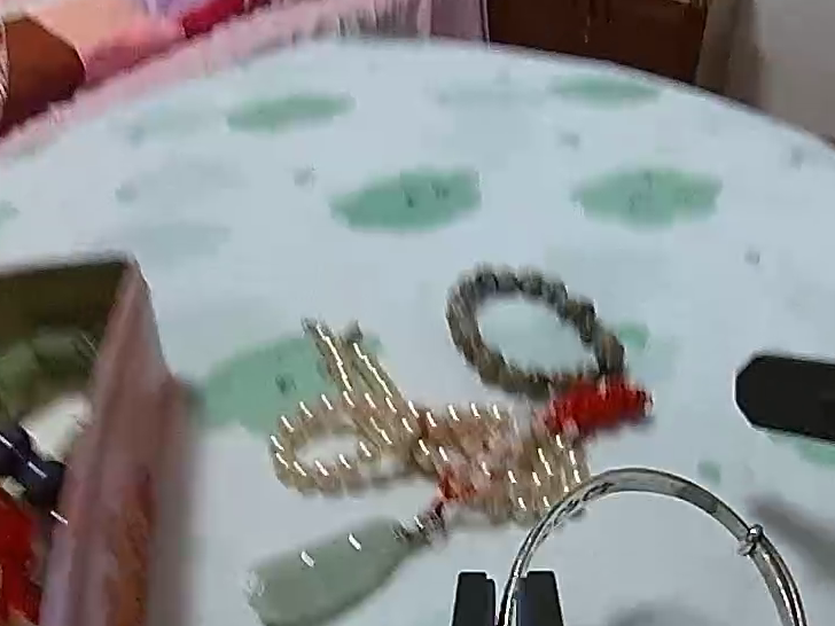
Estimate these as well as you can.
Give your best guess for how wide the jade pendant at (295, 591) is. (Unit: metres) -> 0.02
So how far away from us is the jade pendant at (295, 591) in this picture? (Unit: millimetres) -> 165
